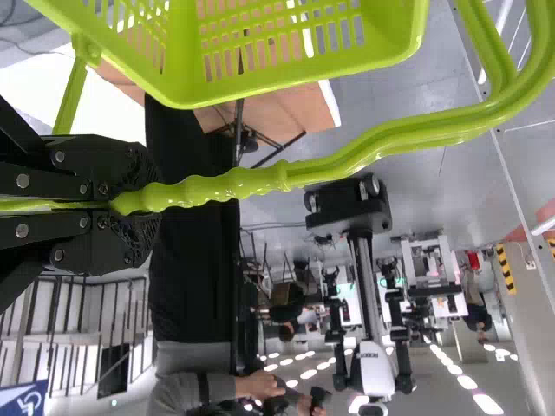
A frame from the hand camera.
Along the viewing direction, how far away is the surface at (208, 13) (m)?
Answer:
0.390 meters
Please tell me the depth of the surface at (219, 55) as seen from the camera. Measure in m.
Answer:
0.393 meters
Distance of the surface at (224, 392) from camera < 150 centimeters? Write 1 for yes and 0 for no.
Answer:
1
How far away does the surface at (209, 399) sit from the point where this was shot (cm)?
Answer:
112.7 centimeters
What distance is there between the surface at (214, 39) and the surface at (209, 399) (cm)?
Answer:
112.9 centimeters
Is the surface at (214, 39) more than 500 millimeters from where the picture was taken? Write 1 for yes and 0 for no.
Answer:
0
